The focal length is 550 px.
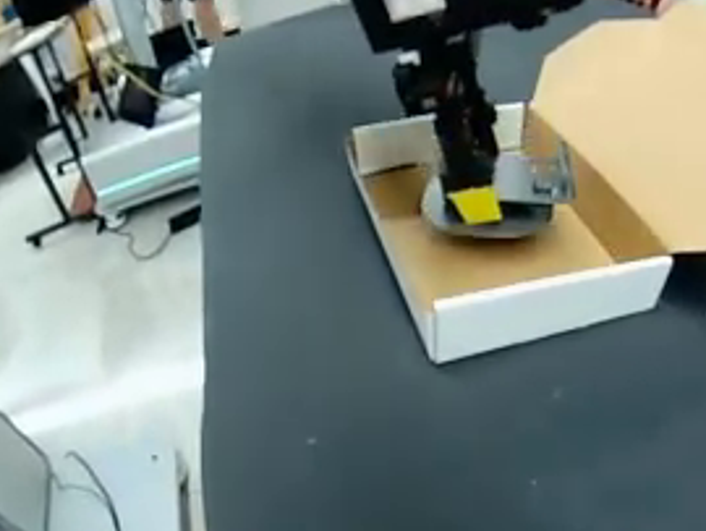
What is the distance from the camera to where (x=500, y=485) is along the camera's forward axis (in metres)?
0.229

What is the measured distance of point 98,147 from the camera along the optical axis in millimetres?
1713

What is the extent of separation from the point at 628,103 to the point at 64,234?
2.063 metres

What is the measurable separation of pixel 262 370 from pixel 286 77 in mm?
431

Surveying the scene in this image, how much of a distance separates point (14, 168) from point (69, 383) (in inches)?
73.78

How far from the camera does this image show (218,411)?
0.286 metres

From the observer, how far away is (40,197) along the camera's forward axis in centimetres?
222.5

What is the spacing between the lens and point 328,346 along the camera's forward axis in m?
0.308

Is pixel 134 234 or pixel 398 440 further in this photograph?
pixel 134 234

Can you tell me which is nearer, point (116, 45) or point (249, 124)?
point (249, 124)

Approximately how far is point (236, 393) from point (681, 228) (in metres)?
0.266

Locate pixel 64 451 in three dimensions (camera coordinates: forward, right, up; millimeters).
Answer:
(1176, -736, -424)

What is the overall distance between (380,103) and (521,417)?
374 millimetres

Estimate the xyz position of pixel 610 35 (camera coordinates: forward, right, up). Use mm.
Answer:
(385, 200, 196)

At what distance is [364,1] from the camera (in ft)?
0.841

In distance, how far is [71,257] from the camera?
179.7 cm

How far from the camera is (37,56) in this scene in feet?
5.054

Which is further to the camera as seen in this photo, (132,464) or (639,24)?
(132,464)

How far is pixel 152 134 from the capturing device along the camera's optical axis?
1.679 metres

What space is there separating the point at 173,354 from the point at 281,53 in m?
0.915

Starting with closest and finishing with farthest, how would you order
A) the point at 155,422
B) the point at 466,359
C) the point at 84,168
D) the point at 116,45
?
the point at 466,359
the point at 155,422
the point at 84,168
the point at 116,45

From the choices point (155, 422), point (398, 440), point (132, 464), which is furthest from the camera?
point (155, 422)

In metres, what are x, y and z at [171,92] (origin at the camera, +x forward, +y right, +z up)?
(1.836, -0.659, 0.631)
